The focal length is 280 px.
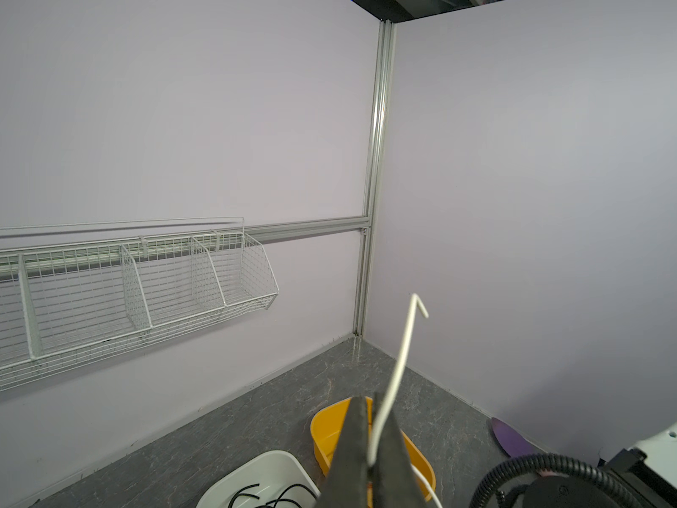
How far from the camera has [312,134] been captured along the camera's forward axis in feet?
2.436

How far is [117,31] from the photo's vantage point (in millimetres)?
461

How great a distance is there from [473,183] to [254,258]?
588 millimetres

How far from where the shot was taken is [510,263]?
0.675m

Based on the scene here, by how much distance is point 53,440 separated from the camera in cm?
55.1

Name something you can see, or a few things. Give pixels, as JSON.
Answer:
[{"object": "white cable", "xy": [404, 343]}]

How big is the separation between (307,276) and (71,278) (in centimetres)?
49.8

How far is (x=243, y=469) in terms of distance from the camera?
50.6 centimetres

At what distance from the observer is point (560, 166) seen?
574mm

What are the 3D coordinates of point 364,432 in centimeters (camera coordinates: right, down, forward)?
(0.7, 4.4, 7.5)

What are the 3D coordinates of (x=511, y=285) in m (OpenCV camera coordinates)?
(0.437, 0.073, 0.680)

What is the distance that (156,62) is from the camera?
0.500 metres

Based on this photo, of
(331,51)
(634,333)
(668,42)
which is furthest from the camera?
(331,51)

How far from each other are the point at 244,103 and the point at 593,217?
29.93 inches

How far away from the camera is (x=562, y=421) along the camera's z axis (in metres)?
0.642

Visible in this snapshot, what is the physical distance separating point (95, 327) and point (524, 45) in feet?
3.301

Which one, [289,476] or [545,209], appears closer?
[289,476]

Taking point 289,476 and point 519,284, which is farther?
point 519,284
